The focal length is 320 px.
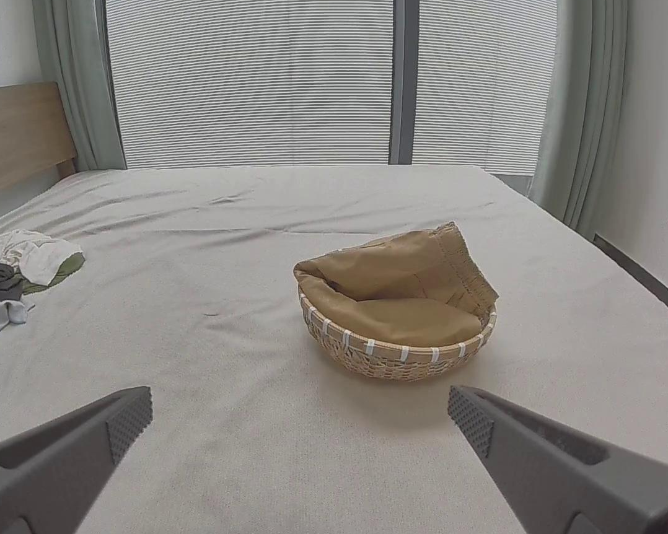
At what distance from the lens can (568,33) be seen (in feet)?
3.294

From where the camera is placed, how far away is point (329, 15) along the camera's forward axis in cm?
115.1

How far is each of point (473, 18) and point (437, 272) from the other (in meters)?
1.347

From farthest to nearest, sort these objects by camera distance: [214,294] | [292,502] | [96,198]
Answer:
[96,198], [214,294], [292,502]

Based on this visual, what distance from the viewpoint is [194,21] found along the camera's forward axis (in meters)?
1.102

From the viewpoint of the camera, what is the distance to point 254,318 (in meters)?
0.501

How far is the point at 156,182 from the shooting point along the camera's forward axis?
111.4cm

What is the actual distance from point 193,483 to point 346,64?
1512mm

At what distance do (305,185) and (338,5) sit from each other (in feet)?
2.825

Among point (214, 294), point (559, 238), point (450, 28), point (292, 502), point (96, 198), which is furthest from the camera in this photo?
point (450, 28)

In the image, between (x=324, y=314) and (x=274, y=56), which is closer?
(x=324, y=314)

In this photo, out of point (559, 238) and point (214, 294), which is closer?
point (214, 294)

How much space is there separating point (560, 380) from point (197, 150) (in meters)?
1.558

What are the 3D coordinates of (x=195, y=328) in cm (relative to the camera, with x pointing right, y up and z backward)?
(-21.6, -10.0, -47.8)

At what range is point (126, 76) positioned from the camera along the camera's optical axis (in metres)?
1.179

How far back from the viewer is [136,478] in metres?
0.272

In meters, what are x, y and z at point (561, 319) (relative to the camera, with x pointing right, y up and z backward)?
(0.393, -0.099, -0.499)

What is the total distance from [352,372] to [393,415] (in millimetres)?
77

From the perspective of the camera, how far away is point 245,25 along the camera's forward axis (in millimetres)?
1141

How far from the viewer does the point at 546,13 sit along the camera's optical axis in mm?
1059

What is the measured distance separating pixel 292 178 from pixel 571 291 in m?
0.939

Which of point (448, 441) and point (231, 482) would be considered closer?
point (231, 482)

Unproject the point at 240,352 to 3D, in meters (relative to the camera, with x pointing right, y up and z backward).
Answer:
(-0.130, -0.123, -0.439)
